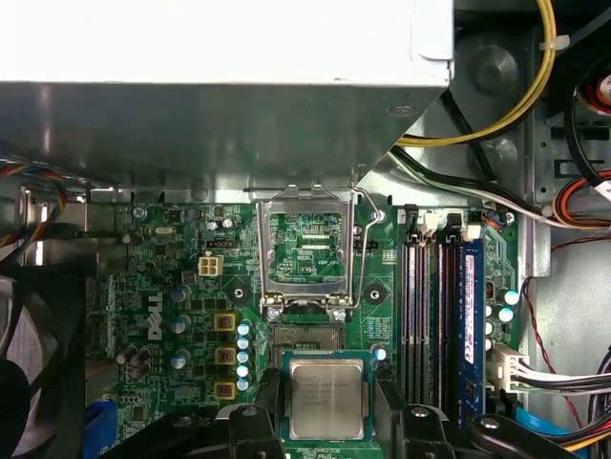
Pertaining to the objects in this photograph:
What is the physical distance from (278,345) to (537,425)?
13.3 centimetres

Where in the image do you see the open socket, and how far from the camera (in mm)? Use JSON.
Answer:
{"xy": [305, 337], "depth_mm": 207}

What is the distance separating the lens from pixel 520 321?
0.217 m

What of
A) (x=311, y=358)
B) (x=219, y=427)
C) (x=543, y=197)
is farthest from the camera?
(x=543, y=197)

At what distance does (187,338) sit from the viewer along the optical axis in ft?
0.685

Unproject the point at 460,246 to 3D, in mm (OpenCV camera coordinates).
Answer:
(82, 6, 199)

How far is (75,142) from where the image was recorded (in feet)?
0.372

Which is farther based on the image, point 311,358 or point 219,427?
point 311,358

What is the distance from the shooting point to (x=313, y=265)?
0.209 m

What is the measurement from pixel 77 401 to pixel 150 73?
149 millimetres

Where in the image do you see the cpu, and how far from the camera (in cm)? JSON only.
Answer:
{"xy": [326, 400], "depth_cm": 15.1}

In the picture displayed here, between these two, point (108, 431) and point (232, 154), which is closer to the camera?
point (232, 154)

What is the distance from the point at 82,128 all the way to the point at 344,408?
0.436 feet

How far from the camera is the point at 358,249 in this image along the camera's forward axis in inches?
8.19

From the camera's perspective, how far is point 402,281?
0.685 feet

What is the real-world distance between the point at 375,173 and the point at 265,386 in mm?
136

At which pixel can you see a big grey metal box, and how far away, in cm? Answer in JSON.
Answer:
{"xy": [220, 116], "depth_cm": 8.9}

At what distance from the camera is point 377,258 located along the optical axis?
0.209 metres

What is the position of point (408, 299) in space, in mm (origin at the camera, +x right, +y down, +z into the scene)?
(57, 36, 208)

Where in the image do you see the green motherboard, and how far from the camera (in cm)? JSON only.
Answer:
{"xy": [173, 288], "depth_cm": 20.9}

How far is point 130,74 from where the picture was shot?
69 mm
